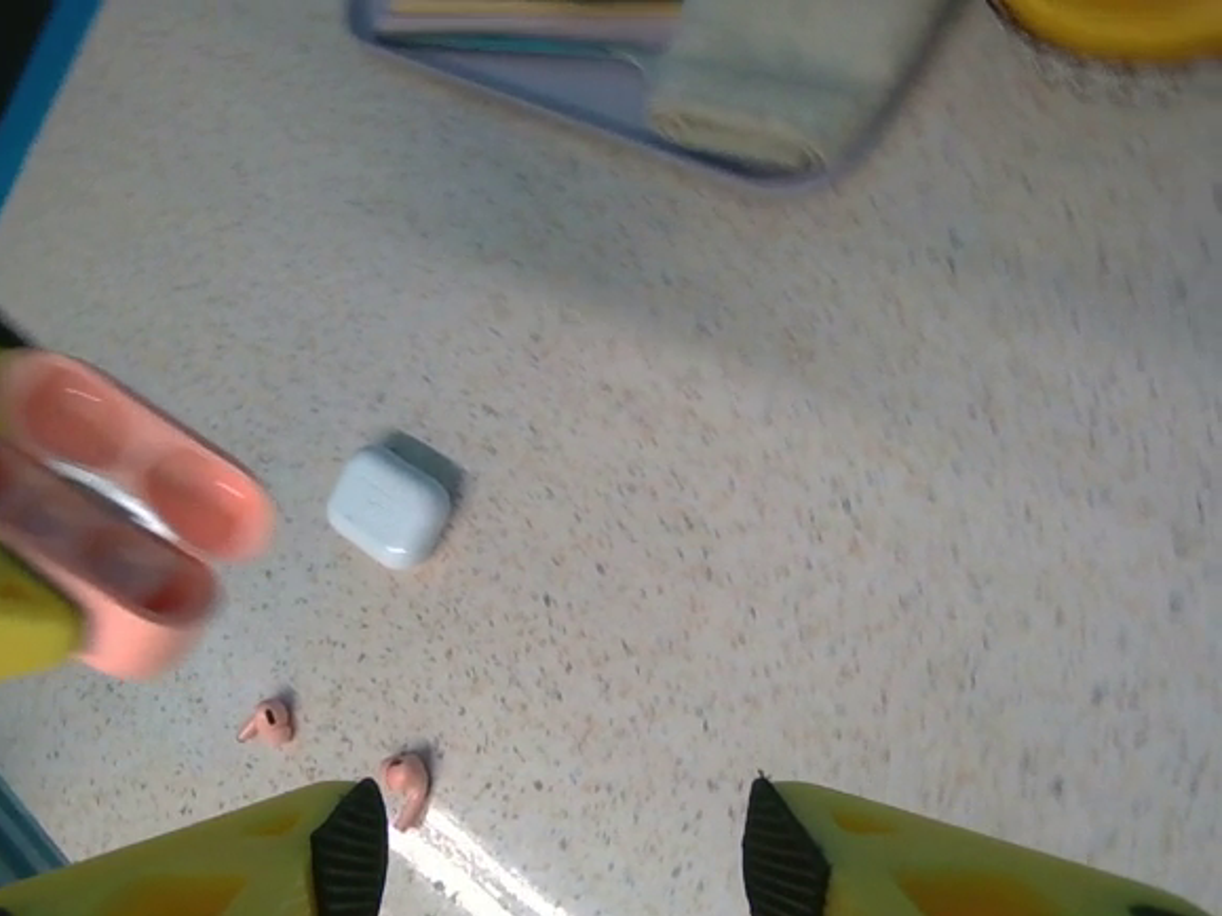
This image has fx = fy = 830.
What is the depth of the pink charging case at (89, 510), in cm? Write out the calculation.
Actual span ≈ 3.8 cm
Endpoints: (42, 573), (161, 415)
Apparent span = sqrt((161 - 42)^2 + (573 - 415)^2) = 198 px
Distance from the camera = focal length * actual span / apparent span = 830 * 3.8 / 198 = 15.9 cm
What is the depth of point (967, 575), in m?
0.280
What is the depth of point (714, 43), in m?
0.310
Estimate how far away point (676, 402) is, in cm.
33.8
